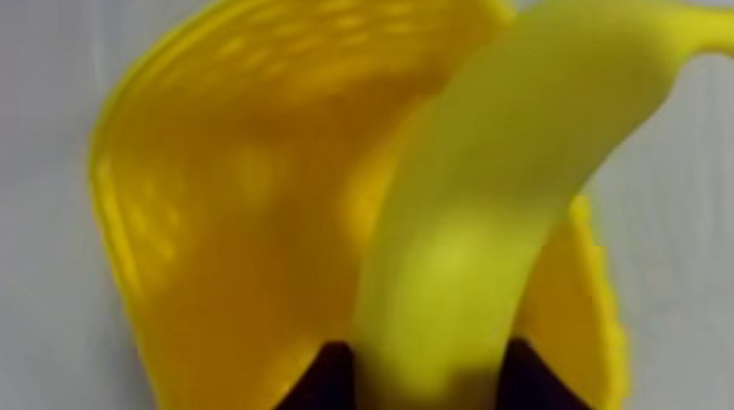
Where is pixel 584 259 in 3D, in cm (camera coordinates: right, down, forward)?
(7.5, 1.8, 20.2)

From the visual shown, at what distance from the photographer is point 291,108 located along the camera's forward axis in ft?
1.06

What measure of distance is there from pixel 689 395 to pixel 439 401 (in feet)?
0.83

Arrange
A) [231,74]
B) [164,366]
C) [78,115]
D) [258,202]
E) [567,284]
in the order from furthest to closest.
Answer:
[78,115] → [258,202] → [231,74] → [164,366] → [567,284]

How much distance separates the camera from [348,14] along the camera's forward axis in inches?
10.11

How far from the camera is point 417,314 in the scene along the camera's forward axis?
117mm

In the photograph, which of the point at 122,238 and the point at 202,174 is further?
the point at 202,174

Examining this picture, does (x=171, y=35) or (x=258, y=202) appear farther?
(x=258, y=202)

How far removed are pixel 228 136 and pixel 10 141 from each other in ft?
0.65

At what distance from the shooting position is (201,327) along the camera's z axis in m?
0.28

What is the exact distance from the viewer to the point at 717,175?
0.30 m

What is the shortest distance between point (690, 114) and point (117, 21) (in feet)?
1.16

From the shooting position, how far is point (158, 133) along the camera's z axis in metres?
0.27

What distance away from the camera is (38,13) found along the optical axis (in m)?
0.38

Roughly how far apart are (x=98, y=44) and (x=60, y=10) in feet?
0.16

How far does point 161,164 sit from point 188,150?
19 millimetres

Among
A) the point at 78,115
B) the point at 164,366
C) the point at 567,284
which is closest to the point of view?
the point at 567,284

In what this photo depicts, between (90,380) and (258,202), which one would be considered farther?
(90,380)

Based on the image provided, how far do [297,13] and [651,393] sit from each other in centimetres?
27.1

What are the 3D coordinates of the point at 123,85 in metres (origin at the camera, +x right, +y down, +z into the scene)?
(-0.099, -0.049, 0.230)

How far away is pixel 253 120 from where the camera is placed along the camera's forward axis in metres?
0.32

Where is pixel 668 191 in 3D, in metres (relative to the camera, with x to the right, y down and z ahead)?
(0.163, -0.009, 0.304)

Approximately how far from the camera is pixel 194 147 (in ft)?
0.97
